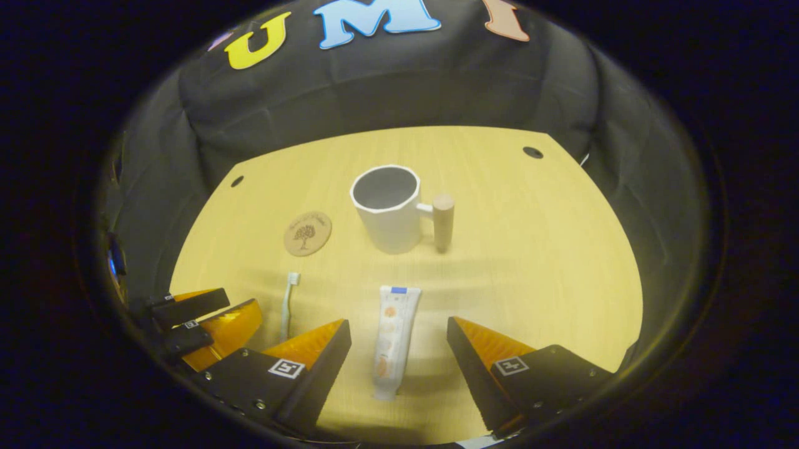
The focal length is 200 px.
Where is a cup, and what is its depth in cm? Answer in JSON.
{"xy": [384, 192], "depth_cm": 25.8}
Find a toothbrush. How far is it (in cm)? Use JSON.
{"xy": [292, 281], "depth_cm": 26.0}
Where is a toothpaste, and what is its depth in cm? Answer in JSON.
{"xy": [397, 297], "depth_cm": 22.9}
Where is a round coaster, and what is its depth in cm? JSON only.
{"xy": [306, 236], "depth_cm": 31.0}
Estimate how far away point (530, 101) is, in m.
0.434
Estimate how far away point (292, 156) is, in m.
0.494
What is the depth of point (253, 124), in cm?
49.0
